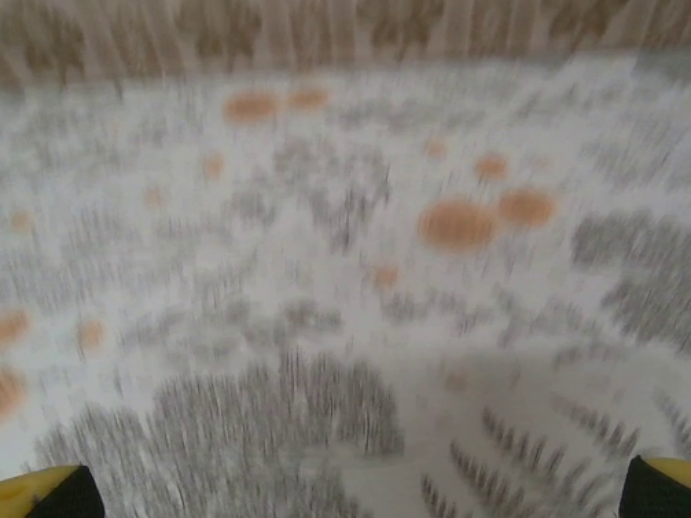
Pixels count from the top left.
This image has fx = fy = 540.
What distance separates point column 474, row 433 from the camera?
It's roughly 21.2 cm from the lens.
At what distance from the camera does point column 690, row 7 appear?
Depth: 41.5 cm.
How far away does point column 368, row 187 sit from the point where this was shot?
Depth: 31.9 cm.
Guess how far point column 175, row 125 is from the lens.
About 37.7 cm from the camera.
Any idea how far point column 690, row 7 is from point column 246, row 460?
Looks like 46.0 cm.
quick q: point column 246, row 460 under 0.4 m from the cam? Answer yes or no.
Yes
